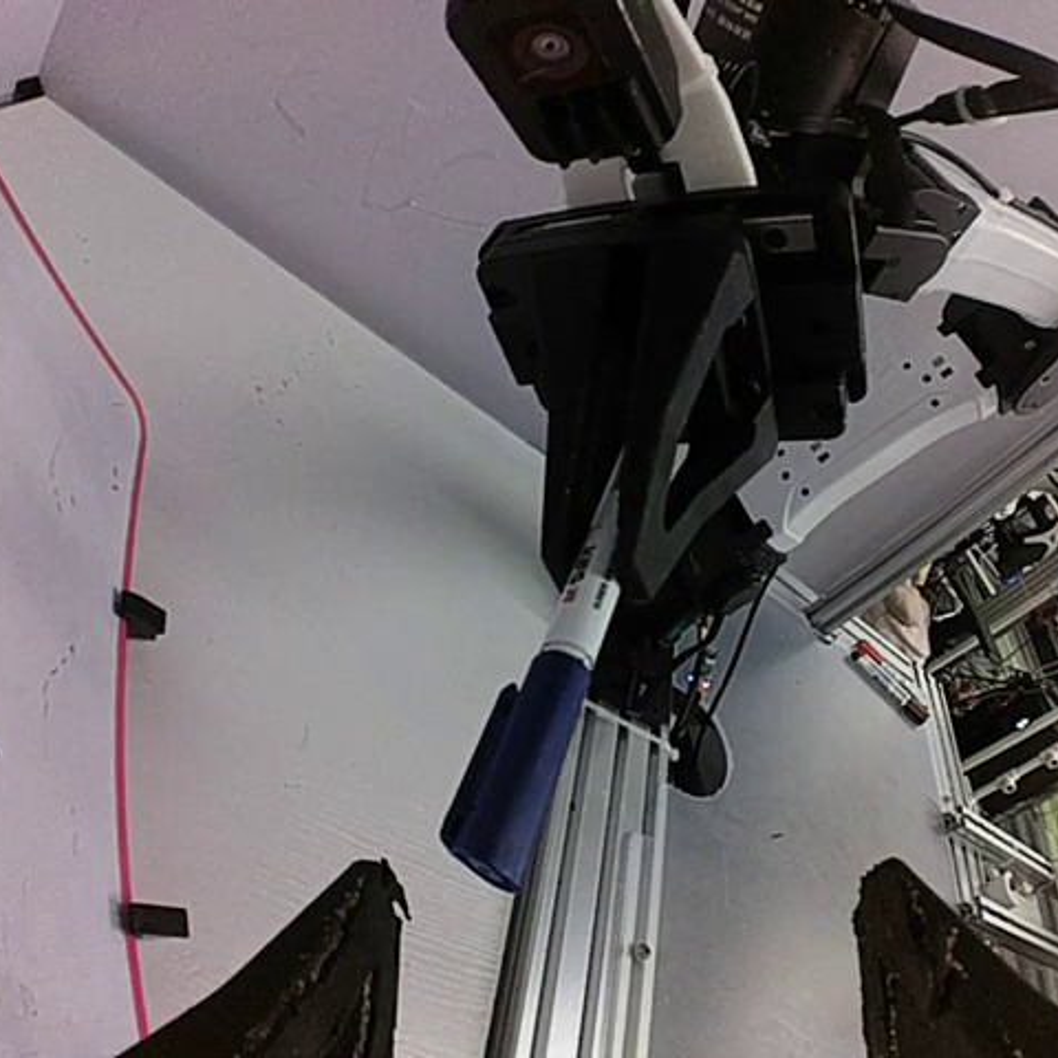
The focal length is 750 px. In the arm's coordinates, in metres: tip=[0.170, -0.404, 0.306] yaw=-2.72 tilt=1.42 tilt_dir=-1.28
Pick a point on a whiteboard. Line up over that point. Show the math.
Whiteboard: at (45, 430)
Going straight down, the gripper lands at: (209, 1057)
Gap right in the image ≈ -0.194 m
Gap up in the image ≈ 0.200 m
Image right, in the arm's axes = (cos(yaw), sin(yaw)) = (cos(-2.72), sin(-2.72)) = (-0.912, -0.409)
Image up, in the arm's axes = (-sin(yaw), cos(yaw)) = (0.409, -0.912)
Move = gap right * image right + gap up * image up = -0.194 * (-0.912, -0.409) + 0.200 * (0.409, -0.912) = (0.259, -0.103) m
Goal = tip + move = (0.170, -0.404) + (0.259, -0.103) = (0.429, -0.507) m
Length of the move = sqrt(0.259^2 + (-0.103)^2) = 0.279 m
Lined up already (within 0.02 m)? 0.279 >= 0.02, so no
